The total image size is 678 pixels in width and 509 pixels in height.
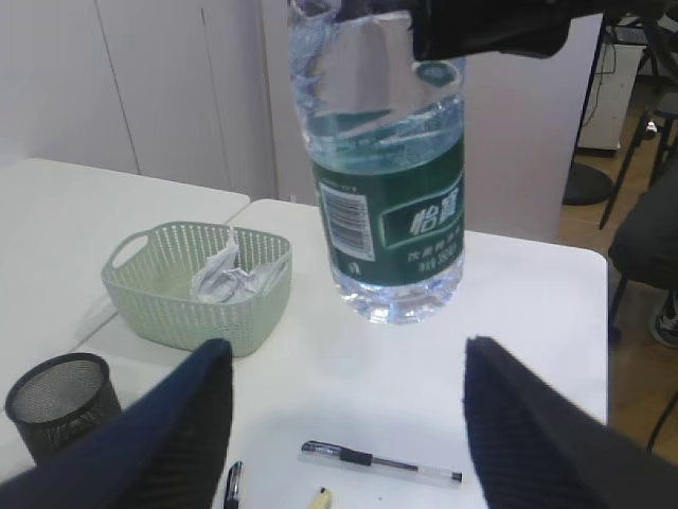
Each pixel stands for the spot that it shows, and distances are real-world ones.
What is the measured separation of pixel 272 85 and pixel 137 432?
196.0 cm

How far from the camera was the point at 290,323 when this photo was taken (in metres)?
0.665

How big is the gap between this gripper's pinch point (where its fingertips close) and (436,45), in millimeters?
152

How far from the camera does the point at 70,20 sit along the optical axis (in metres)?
1.149

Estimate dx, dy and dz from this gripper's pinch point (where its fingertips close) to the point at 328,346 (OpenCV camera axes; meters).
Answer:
(-0.016, 0.101, 0.509)

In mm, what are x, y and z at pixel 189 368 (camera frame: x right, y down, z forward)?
(-29, 26, 101)

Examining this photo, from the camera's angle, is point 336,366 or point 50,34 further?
point 50,34

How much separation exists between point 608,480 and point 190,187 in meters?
0.999

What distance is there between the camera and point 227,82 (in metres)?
1.700

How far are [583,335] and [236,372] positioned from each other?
414mm

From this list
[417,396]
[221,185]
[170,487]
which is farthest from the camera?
[221,185]

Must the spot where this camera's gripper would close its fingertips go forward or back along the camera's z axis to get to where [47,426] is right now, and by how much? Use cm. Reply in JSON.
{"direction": "forward", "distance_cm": 30.6}

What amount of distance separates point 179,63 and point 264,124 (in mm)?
519

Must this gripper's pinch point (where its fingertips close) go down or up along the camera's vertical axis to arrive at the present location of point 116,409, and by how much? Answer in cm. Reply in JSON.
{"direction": "down", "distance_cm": 12.6}

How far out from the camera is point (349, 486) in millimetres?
476

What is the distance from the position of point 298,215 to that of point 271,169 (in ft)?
4.032

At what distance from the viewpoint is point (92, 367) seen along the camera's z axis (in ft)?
1.608

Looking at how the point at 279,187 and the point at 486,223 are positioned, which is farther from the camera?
the point at 279,187

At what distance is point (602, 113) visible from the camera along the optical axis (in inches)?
99.11

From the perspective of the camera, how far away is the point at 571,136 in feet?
5.427

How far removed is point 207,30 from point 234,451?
135.5 cm

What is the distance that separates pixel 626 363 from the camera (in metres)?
1.455

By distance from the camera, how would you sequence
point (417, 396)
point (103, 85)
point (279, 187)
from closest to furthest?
1. point (417, 396)
2. point (103, 85)
3. point (279, 187)

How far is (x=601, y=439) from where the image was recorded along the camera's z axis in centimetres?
7.8

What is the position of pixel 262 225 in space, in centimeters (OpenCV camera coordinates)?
(-13.2, -1.9, 88.0)

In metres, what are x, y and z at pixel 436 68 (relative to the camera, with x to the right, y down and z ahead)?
(0.041, -0.071, 0.222)

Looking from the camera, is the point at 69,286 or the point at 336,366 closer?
the point at 336,366
